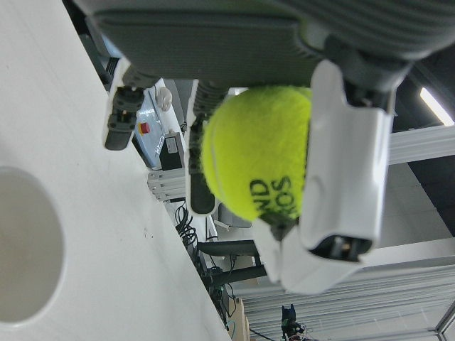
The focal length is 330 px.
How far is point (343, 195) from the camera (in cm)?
7.5
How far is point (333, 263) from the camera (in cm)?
8.1
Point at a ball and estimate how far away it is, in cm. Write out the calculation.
Location: (254, 140)
Endpoints: (247, 219), (260, 87)
Span in pixels = sqrt((260 - 247)^2 + (219 - 87)^2) = 133 px
Physical span ≈ 4.7 cm
Depth = focal length * physical span / span in pixels = 330 * 4.7 / 133 = 11.7 cm
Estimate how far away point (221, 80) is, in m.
0.108
